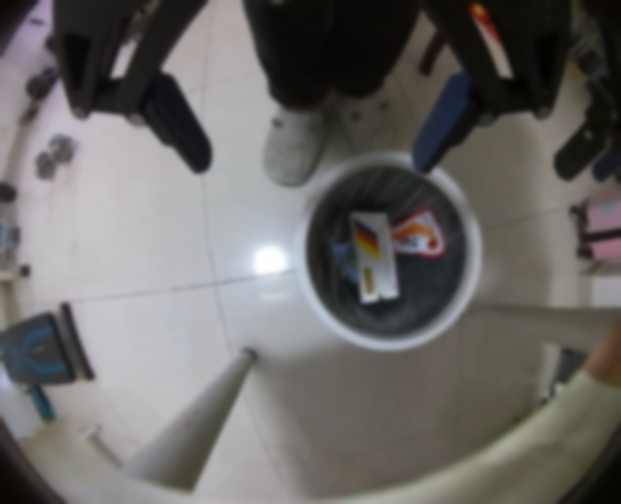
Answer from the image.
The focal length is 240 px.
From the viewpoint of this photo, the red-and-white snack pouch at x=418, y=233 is 37.2 centimeters away.
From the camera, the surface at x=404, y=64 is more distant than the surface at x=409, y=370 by 8.6 centimeters.
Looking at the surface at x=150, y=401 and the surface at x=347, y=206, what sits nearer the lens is the surface at x=347, y=206.
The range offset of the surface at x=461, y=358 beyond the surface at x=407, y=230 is 12.3 centimeters.
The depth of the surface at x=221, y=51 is 59.2 centimeters.
